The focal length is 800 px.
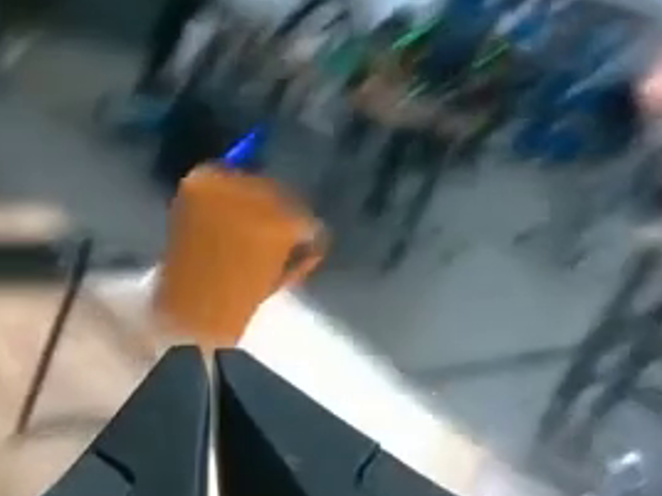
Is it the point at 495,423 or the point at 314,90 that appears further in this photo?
the point at 314,90

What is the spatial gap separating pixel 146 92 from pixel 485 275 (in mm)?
2165

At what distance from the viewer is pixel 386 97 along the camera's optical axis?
369.9 cm

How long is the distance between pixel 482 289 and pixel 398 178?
0.88m

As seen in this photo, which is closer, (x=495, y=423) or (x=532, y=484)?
(x=532, y=484)

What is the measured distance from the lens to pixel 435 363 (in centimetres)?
339.3

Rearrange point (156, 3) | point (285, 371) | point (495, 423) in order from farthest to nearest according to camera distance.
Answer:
point (156, 3), point (495, 423), point (285, 371)

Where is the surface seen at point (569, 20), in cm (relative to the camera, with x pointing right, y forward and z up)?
(129.5, 487.7, 127.6)

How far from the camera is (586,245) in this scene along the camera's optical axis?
5.30 metres

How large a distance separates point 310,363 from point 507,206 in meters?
4.95

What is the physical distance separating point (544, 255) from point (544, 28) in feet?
4.78

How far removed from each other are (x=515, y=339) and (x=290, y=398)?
4016mm

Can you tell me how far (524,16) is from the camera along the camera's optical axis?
482.9 cm

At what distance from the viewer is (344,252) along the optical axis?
396.9cm

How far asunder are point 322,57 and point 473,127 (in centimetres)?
76.1

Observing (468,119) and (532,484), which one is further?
(468,119)

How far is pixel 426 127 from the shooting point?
3.75m

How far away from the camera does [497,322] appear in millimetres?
4121

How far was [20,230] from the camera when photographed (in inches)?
36.11

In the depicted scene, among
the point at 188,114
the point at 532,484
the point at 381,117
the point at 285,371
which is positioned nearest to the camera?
the point at 532,484

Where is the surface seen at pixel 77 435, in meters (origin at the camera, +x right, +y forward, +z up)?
(-0.207, 0.636, -0.155)

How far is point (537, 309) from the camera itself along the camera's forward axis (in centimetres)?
458.3

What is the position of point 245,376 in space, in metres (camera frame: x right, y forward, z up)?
(-0.010, 0.096, -0.015)
